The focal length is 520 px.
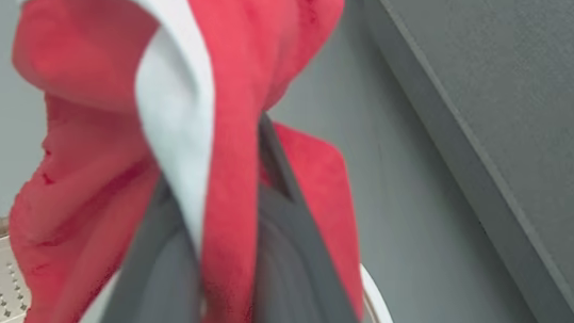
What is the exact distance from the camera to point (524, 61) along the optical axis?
41.8 centimetres

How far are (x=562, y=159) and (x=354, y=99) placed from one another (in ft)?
0.875

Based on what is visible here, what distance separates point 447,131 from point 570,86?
0.146 m

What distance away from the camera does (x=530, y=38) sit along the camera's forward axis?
408mm

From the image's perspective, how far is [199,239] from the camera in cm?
7.2

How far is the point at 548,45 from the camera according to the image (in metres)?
0.395

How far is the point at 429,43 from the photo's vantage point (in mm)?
504

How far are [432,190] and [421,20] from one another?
0.195 m

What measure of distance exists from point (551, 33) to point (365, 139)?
25.3 centimetres

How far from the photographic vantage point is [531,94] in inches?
16.46

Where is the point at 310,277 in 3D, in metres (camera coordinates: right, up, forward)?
(0.003, -0.014, 0.068)

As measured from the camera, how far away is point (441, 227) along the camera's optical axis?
1.912 feet

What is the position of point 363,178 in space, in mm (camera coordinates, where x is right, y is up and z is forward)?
(83, -17, 583)

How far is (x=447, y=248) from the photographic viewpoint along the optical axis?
57.2 centimetres

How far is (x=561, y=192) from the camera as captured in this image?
417 millimetres

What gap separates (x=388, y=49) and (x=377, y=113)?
0.266 feet

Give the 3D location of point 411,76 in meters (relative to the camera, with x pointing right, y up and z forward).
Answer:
(0.132, 0.091, 0.555)
